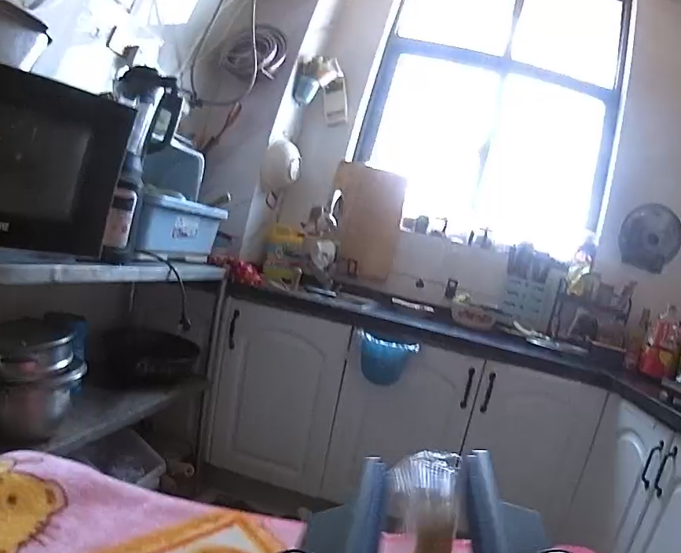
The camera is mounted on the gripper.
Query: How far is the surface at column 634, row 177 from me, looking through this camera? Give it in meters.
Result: 1.82
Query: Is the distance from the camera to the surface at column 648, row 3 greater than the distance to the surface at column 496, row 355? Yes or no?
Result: yes
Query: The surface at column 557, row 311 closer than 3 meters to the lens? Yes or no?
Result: yes
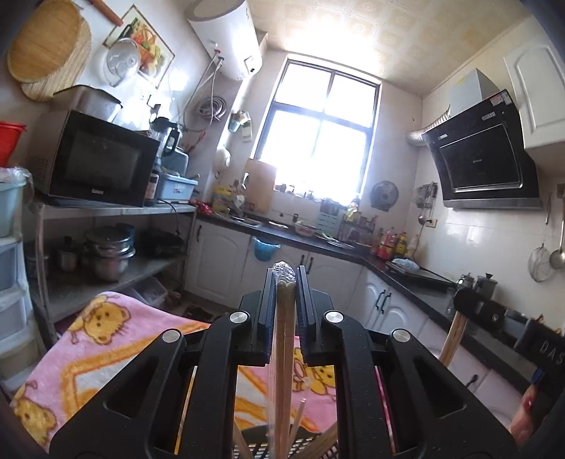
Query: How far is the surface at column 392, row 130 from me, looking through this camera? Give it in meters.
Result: 1.97
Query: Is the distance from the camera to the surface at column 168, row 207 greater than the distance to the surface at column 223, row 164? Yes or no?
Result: no
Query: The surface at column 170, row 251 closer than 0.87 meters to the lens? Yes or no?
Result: no
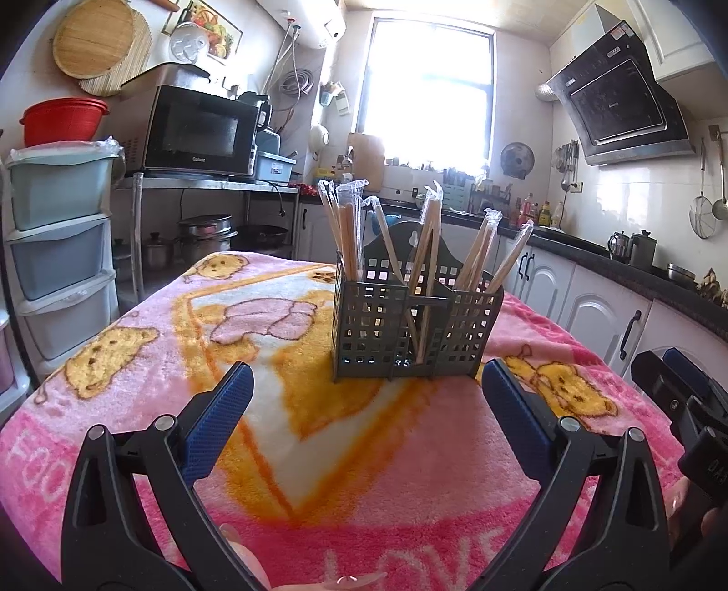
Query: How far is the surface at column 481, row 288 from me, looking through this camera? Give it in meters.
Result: 0.32
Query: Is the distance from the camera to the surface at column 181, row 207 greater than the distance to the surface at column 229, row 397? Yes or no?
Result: yes
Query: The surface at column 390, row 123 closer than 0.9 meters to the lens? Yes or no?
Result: no
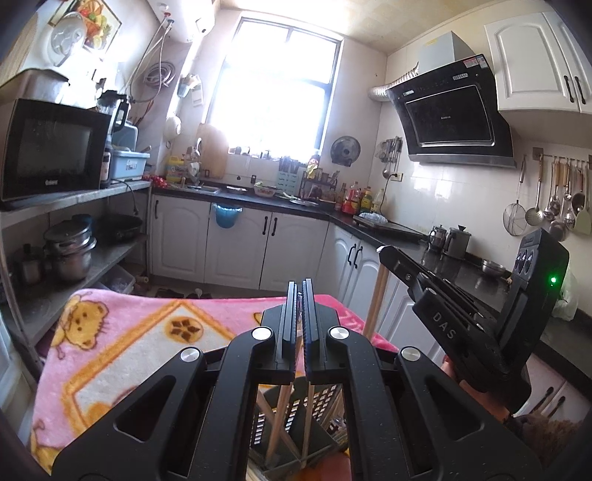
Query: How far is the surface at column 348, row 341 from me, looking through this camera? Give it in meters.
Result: 0.07
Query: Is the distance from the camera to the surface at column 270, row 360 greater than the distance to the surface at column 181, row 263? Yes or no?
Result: no
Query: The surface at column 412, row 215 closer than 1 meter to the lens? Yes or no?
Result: no
